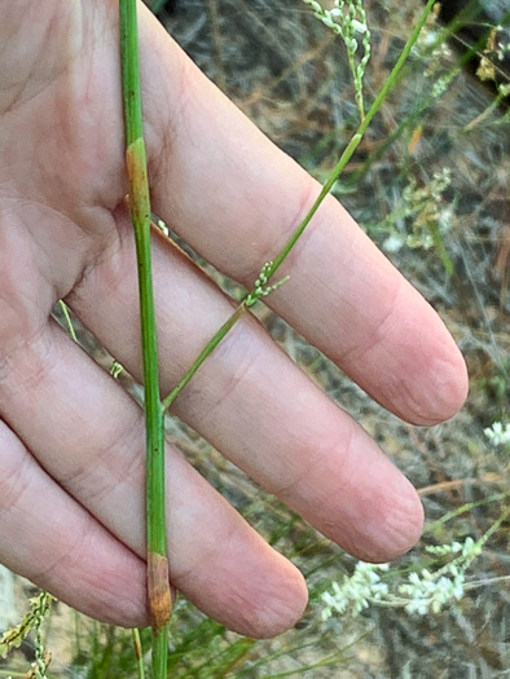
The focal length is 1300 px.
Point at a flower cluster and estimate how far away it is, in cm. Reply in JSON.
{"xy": [409, 590], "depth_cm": 29.8}
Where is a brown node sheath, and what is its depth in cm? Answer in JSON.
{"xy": [137, 183], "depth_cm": 26.9}
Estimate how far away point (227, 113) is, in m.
0.28
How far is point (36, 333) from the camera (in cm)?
28.9
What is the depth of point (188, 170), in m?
0.28
